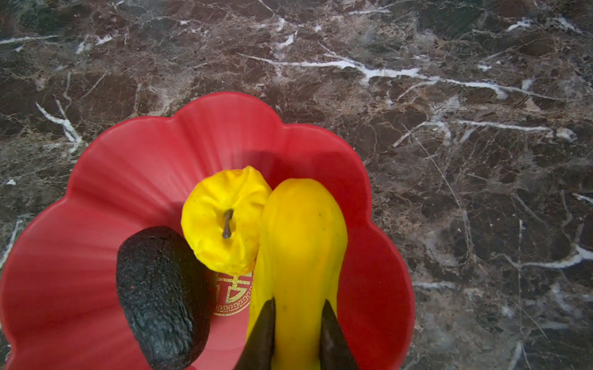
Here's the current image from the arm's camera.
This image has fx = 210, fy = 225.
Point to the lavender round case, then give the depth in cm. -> No lavender round case in view, so I can't say.
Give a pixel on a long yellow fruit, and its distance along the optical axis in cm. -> <302, 230>, 9.0 centimeters
